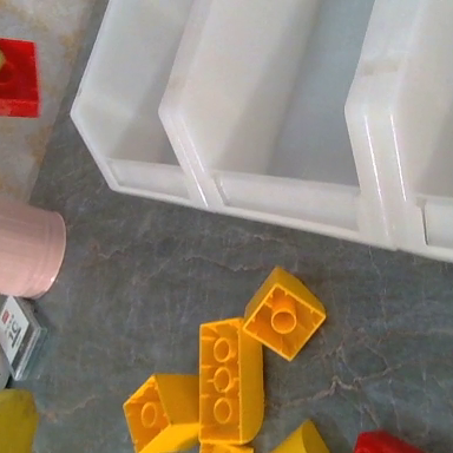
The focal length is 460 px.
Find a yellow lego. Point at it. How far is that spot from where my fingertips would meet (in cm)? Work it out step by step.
Where the fingertips would meet: at (269, 412), depth ≈ 9.3 cm
Yellow lego: at (284, 314), depth ≈ 24.4 cm
Ahead = object depth - fingertip depth = 24.4 - 9.3 = 15.1 cm
Right of the fingertips ≈ 0.9 cm
Down from the fingertips ≈ 0.5 cm
Total distance = sqrt(ahead^2 + right^2 + down^2) = sqrt(15.1^2 + 0.9^2 + 0.5^2) = 15.1 cm
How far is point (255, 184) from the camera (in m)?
0.24
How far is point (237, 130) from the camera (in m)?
0.27
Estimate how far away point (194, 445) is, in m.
0.28
